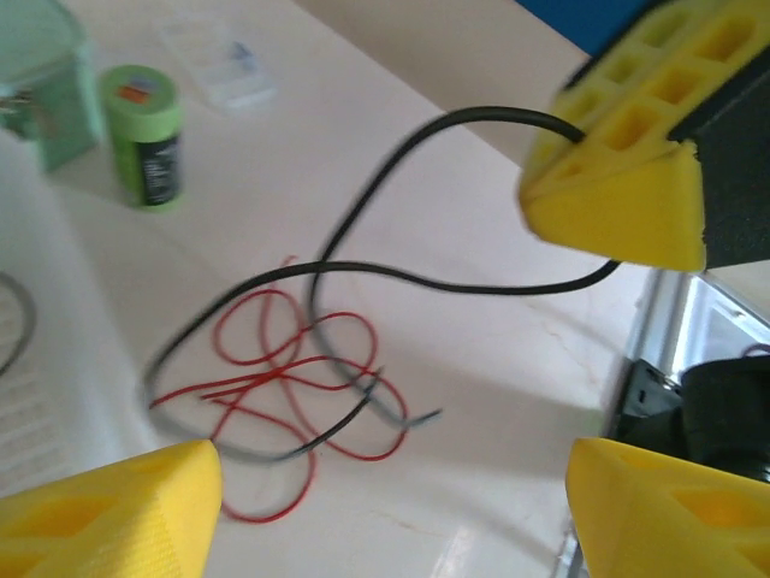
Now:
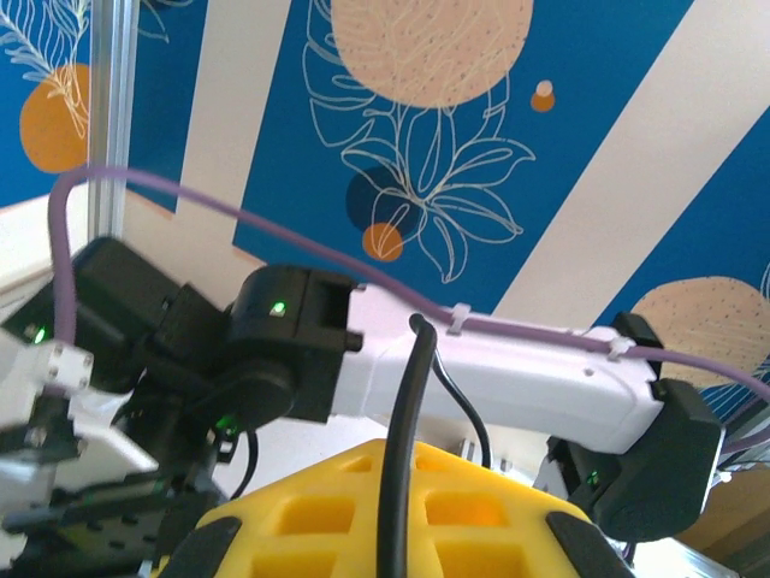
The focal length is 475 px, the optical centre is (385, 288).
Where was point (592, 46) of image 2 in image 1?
out of view
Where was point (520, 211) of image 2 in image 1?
out of view
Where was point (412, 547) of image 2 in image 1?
on the gripper
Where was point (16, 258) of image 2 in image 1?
out of view
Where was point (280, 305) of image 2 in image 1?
moved
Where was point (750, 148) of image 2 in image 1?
out of view
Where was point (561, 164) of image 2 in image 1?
out of view
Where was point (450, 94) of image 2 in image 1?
out of view
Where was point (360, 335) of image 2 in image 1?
moved
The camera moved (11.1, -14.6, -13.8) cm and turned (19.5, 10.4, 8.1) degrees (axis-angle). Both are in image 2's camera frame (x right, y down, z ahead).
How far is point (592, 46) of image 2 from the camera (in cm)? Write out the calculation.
Same point in image 1: out of view, so can't triangulate
Depth by eye ≈ 50.8 cm
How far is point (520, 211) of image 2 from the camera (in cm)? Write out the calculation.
Same point in image 1: out of view, so can't triangulate
Depth by eye ≈ 61.0 cm
